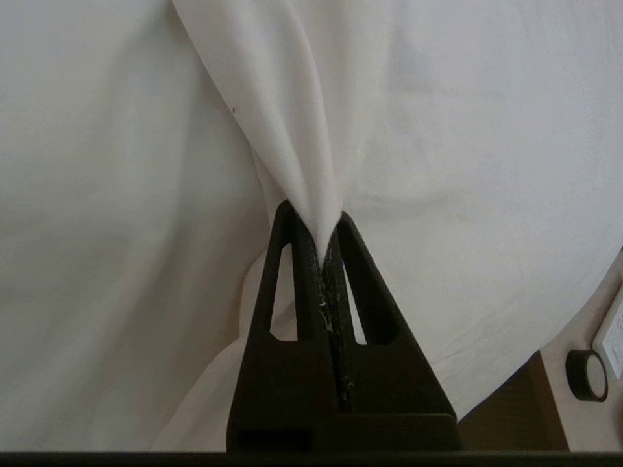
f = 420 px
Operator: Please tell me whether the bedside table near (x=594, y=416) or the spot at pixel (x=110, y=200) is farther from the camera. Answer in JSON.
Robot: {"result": "bedside table near (x=594, y=416)"}
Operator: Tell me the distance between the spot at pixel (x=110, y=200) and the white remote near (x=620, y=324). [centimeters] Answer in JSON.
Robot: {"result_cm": 62.9}
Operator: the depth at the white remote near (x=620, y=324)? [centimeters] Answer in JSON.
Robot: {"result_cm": 55.1}
